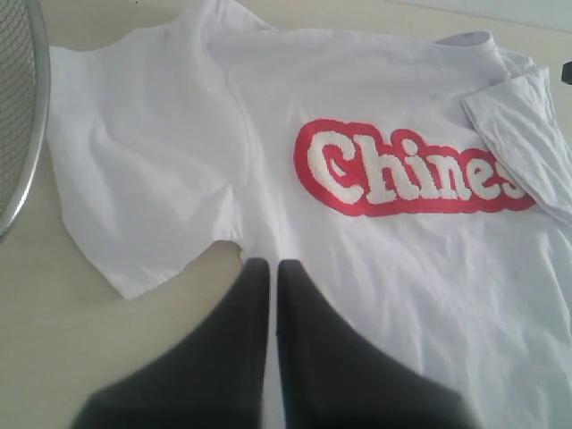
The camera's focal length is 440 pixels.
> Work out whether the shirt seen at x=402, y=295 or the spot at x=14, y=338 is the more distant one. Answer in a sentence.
Between the shirt seen at x=402, y=295 and the spot at x=14, y=338, the greater distance from the camera belongs to the shirt seen at x=402, y=295.
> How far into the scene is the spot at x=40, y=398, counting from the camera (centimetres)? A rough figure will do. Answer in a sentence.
From where the picture was taken, the spot at x=40, y=398 is about 24 centimetres away.
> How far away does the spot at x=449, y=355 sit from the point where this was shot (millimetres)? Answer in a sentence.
The camera is separated from the spot at x=449, y=355 by 338 millimetres.
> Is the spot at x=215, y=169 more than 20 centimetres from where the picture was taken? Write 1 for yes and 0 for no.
1
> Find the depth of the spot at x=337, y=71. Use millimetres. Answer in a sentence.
From the viewpoint of this photo, the spot at x=337, y=71 is 387 millimetres away.
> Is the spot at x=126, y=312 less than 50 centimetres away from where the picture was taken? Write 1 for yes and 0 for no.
1
